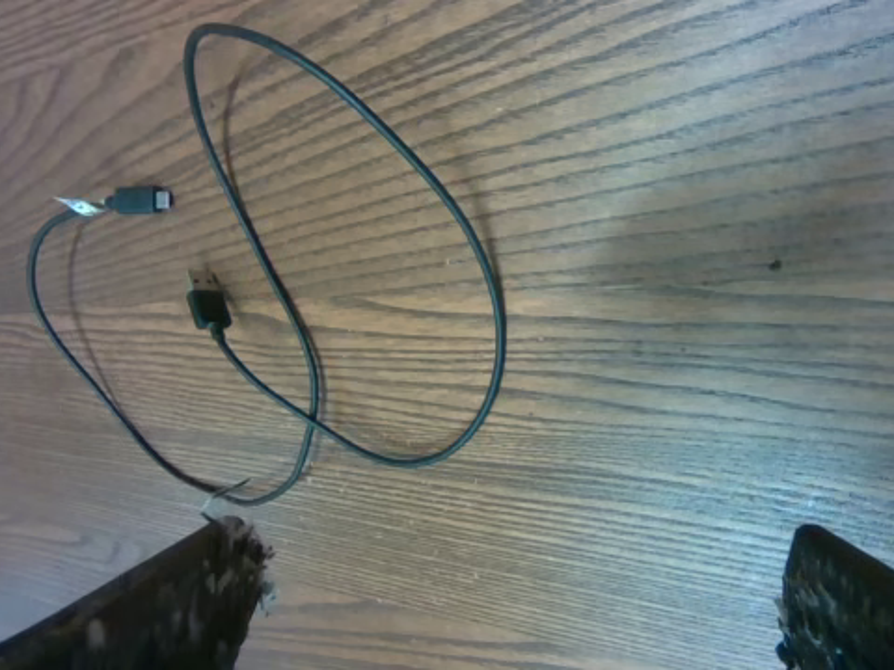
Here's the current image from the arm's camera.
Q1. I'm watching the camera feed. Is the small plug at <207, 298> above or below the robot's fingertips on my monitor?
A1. The small plug at <207, 298> appears above the robot's fingertips in the picture.

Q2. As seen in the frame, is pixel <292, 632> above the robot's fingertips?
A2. No.

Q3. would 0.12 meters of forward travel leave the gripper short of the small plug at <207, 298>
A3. Yes.

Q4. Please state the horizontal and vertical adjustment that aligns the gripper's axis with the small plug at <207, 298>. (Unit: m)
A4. You'd move 0.152 meters to the left and 0.032 meters down.

